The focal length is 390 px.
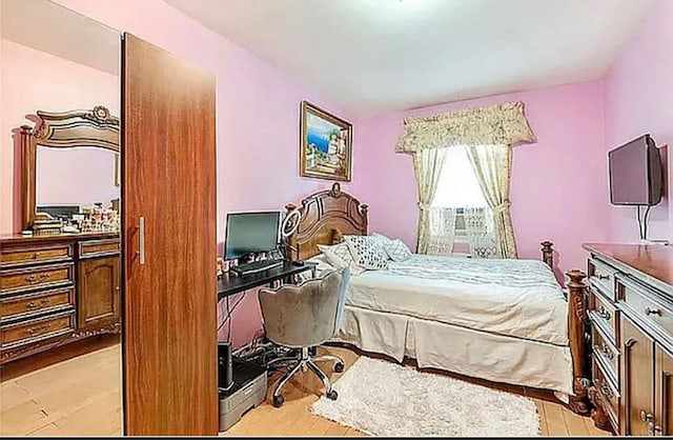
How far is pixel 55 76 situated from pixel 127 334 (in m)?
1.23

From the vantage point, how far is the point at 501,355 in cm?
260

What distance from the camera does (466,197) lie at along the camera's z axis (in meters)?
4.54

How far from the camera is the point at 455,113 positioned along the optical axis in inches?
178

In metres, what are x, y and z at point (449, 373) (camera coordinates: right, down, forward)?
(0.83, 1.12, 2.84)

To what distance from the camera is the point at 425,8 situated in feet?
7.95

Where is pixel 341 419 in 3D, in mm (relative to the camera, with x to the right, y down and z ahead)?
(27, 1135, 2217)

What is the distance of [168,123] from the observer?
167cm

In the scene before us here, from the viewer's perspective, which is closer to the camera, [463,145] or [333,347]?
[333,347]

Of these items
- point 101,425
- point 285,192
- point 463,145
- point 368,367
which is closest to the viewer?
point 101,425

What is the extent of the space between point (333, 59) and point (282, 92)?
0.60 m

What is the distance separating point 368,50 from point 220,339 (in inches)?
99.5

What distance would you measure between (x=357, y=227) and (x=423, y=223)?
0.81m

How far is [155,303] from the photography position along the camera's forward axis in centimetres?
163

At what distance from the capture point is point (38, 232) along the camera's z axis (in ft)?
5.73

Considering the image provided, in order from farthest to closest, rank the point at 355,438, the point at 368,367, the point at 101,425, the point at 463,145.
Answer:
the point at 463,145 > the point at 368,367 > the point at 355,438 > the point at 101,425

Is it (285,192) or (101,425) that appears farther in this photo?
(285,192)

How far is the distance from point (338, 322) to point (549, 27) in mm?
2519

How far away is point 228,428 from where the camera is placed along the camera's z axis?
2.13 m

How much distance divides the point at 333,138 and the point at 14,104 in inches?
125

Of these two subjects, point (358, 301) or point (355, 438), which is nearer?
point (355, 438)

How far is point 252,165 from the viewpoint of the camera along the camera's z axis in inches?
126

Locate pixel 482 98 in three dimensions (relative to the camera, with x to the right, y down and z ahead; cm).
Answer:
(165, -138, 441)
